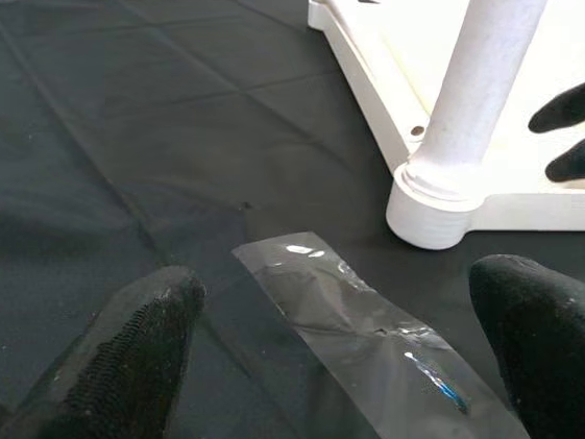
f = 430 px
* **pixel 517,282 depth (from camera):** 8.2 centimeters
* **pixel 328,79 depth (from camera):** 43.1 centimeters
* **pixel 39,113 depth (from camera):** 32.5 centimeters
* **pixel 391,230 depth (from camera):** 25.7 centimeters
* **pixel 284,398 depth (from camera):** 16.9 centimeters
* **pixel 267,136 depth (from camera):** 33.3 centimeters
